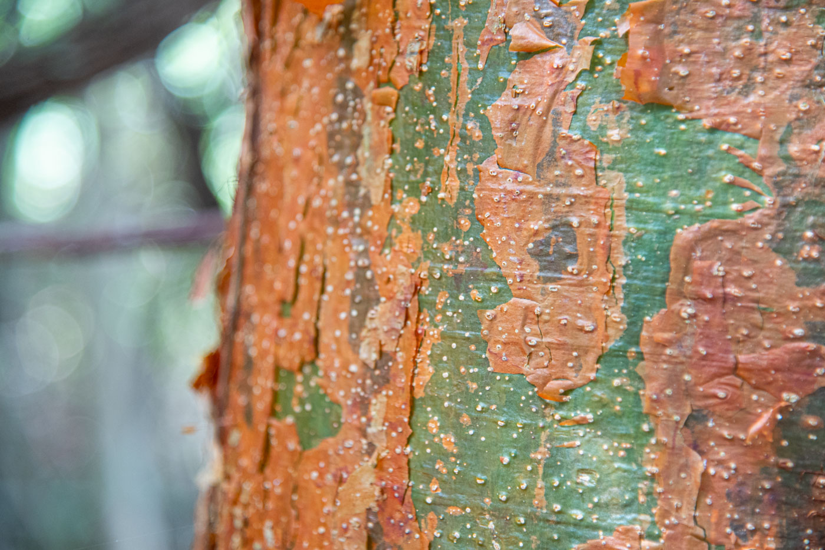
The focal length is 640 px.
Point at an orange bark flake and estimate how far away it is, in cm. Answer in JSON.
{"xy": [455, 113], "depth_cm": 30.9}
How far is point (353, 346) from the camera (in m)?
0.329
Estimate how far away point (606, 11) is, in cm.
28.5
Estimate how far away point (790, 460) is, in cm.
27.6
